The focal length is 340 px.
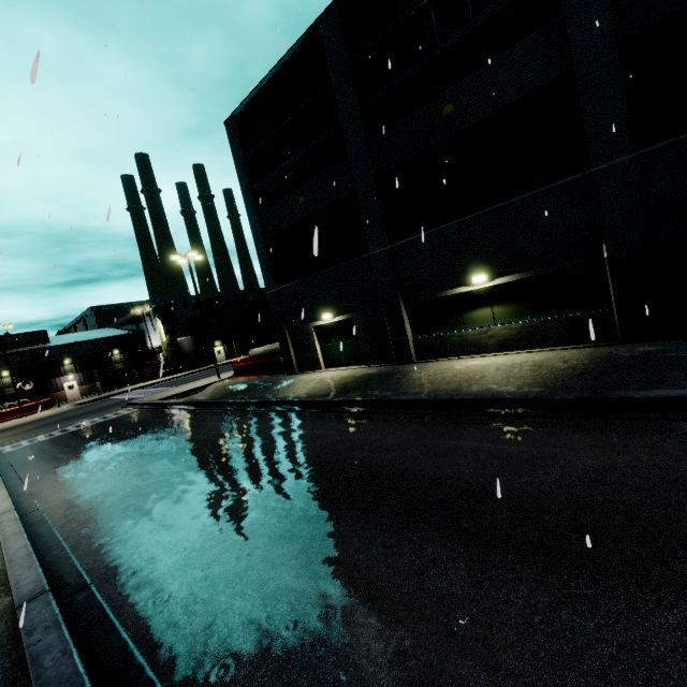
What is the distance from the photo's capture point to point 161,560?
490 cm

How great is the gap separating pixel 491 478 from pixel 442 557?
1.73m

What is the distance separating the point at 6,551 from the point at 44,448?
44.4ft

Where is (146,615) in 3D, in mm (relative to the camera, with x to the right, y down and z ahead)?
(-2241, 3096, 3908)

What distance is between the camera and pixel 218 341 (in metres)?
53.8

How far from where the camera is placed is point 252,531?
16.7 ft

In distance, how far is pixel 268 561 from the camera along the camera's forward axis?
434 cm

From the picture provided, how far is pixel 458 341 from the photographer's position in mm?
13641

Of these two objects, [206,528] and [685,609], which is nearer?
[685,609]

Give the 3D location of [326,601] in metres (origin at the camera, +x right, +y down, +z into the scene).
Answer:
(-0.17, 2.64, 3.51)

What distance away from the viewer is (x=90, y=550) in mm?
5672

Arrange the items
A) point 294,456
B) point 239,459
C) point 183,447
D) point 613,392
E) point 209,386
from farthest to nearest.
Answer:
1. point 209,386
2. point 183,447
3. point 239,459
4. point 294,456
5. point 613,392

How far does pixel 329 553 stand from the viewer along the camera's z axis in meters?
4.23

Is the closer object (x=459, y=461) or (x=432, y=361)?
(x=459, y=461)

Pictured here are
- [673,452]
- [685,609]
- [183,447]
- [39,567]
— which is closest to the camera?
[685,609]

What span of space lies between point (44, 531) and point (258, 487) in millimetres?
4247

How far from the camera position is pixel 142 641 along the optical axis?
3.56m

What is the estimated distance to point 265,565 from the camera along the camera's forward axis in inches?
169

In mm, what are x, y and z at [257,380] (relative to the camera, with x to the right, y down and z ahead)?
(-5507, 2360, 21891)

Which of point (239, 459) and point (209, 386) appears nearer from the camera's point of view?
point (239, 459)

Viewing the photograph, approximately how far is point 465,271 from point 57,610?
13.2 metres

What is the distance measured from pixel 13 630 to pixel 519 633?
241 inches

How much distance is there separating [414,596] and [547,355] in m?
9.72
